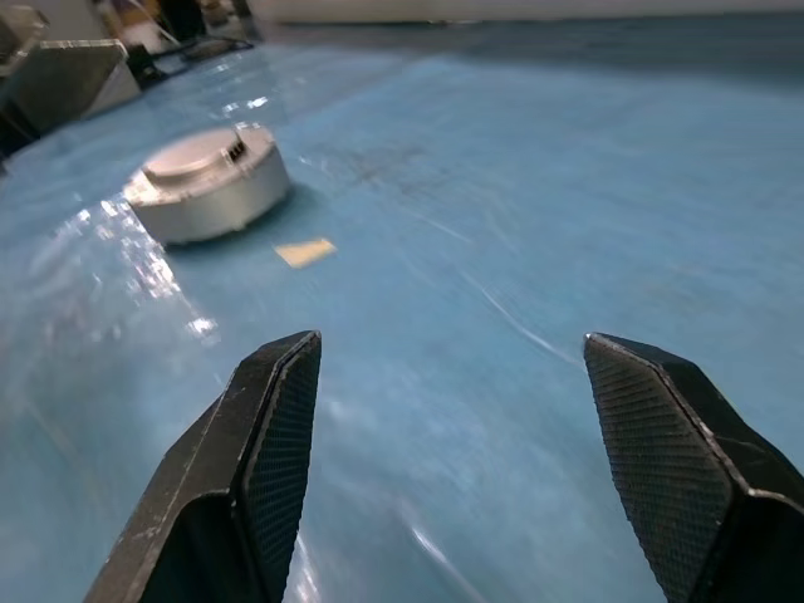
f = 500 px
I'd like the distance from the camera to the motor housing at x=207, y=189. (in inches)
11 in from the camera.

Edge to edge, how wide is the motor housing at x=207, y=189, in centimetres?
Something like 9 cm.

